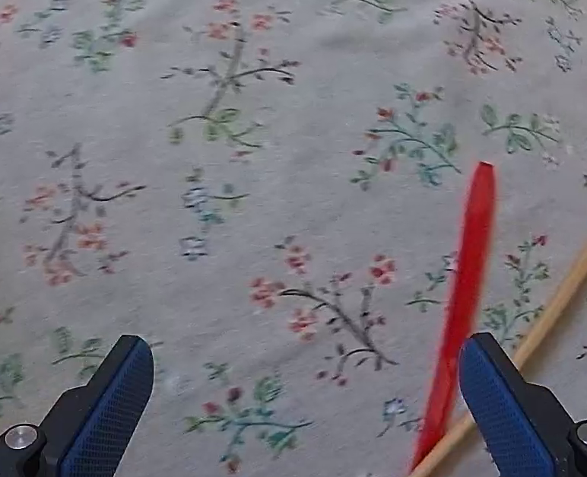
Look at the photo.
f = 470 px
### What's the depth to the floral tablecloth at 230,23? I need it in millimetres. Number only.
193

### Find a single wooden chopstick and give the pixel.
557,313

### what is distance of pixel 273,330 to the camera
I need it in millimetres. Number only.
170

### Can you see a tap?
Nope

